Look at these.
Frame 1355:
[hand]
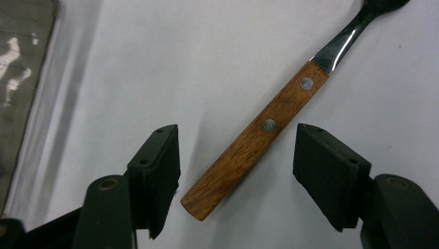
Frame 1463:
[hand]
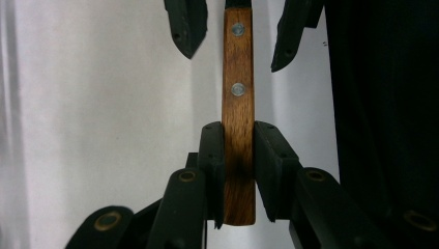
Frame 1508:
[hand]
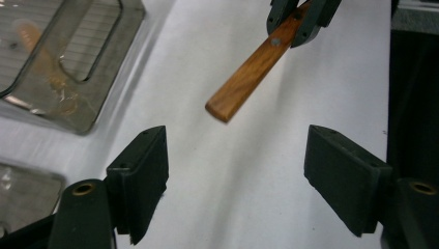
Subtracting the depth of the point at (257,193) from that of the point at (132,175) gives -0.102 m.
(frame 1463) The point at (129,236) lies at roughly 0.052 m from the camera.
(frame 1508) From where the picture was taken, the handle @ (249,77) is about 0.130 m away.
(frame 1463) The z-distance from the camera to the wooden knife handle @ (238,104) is 0.085 m.
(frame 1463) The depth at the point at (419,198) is 0.173 m.
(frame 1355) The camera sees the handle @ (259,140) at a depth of 0.112 m.
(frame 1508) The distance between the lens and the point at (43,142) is 0.198 m.
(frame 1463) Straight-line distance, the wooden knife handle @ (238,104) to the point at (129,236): 0.055 m.
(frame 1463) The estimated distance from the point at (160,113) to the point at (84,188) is 0.074 m.
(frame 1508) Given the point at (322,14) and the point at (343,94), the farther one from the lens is the point at (343,94).
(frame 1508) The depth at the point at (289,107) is 0.189 m.
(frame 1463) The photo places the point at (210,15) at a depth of 0.150 m.
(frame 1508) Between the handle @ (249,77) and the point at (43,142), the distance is 0.191 m.
